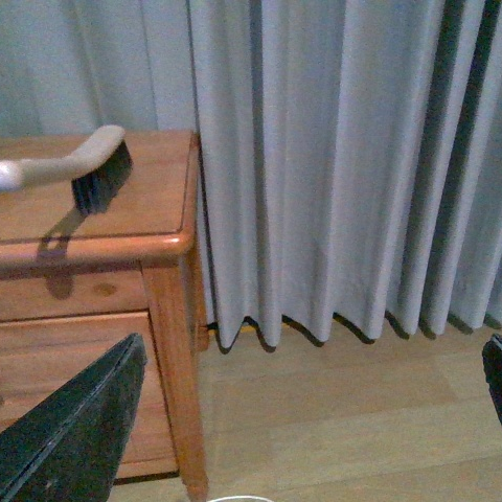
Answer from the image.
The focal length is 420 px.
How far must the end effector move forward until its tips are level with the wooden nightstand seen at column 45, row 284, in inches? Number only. 10.4
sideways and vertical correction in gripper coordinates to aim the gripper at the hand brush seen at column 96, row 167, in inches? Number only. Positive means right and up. [-8.0, -2.8]
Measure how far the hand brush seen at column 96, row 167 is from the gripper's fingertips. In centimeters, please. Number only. 41.7
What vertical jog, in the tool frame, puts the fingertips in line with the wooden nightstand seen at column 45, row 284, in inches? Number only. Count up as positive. -6.4
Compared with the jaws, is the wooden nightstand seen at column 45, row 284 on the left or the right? left
